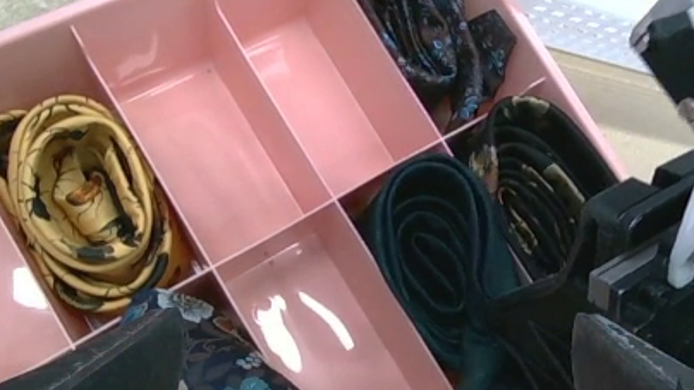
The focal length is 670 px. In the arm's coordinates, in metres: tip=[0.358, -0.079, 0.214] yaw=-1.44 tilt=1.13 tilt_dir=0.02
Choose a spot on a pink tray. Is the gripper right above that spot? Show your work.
Pink tray: at (270, 110)
Going straight down, the gripper lands at: (294, 371)
Offset right in the image ≈ -0.022 m
Offset up in the image ≈ 0.117 m
Image right, in the arm's axes = (cos(yaw), sin(yaw)) = (cos(-1.44), sin(-1.44)) = (0.130, -0.991)
Image up, in the arm's axes = (-sin(yaw), cos(yaw)) = (0.991, 0.130)
Move = offset right × image right + offset up × image up = -0.022 × (0.130, -0.991) + 0.117 × (0.991, 0.130) = (0.113, 0.037) m
Goal = tip + move = (0.358, -0.079) + (0.113, 0.037) = (0.471, -0.042) m
Length of the move = √(0.113² + 0.037²) = 0.119 m
Lined up (within 0.02 m)? 0.119 ≥ 0.02, so no
